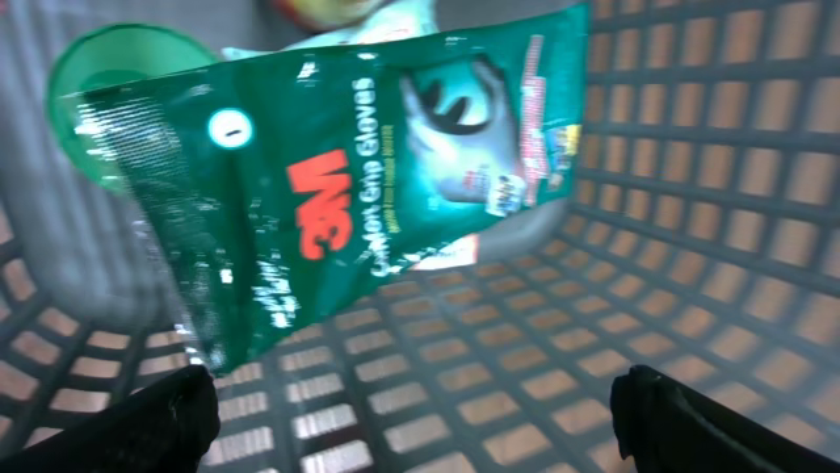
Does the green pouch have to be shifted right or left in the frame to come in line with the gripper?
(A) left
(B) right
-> (B) right
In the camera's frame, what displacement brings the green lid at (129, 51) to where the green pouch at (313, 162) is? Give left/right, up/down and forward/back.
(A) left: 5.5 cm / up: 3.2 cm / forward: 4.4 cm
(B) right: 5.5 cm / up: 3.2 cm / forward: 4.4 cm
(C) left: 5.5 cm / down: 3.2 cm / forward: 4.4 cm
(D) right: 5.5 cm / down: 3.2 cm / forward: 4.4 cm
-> (D) right: 5.5 cm / down: 3.2 cm / forward: 4.4 cm
